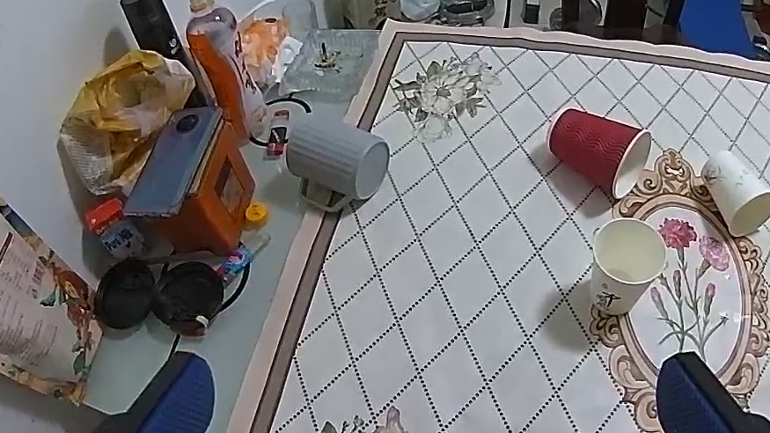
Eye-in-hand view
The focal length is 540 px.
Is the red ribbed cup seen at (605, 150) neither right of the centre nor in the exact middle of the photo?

no

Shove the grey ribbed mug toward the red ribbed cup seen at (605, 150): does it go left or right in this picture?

right

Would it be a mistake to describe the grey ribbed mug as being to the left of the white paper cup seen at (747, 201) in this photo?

no

